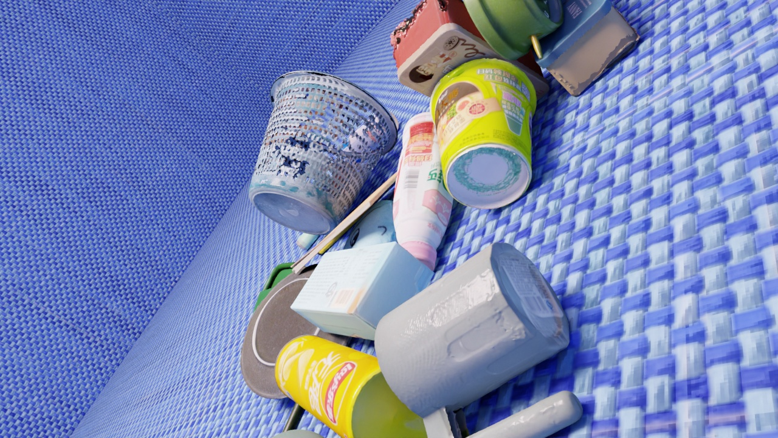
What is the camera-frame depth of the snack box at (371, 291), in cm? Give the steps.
Opposite edges: (396, 243), (325, 332)
Actual span parallel to the image plane ≈ 11.1 cm
Apparent span = √((396 − 325)² + (332 − 243)²) = 114 px
Focal length ≈ 560 px
Distance = focal length × actual span ÷ apparent span = 560 × 11.1 ÷ 114 = 54.5 cm
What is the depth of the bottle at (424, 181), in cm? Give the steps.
Opposite edges: (429, 113), (410, 254)
Actual span parallel to the image plane ≈ 15.8 cm
Apparent span = √((429 − 410)² + (254 − 113)²) = 142 px
Distance = focal length × actual span ÷ apparent span = 560 × 15.8 ÷ 142 = 62.3 cm
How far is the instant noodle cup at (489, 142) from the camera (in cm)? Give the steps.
Opposite edges: (483, 58), (483, 209)
Actual span parallel to the image plane ≈ 14.8 cm
Apparent span = 209 − 58 = 151 px
Distance = focal length × actual span ÷ apparent span = 560 × 14.8 ÷ 151 = 54.9 cm
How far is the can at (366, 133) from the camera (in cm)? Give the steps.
Opposite edges: (347, 137), (396, 137)
Actual span parallel to the image plane ≈ 9.7 cm
Apparent span = 396 − 347 = 49 px
Distance = focal length × actual span ÷ apparent span = 560 × 9.7 ÷ 49 = 110.9 cm
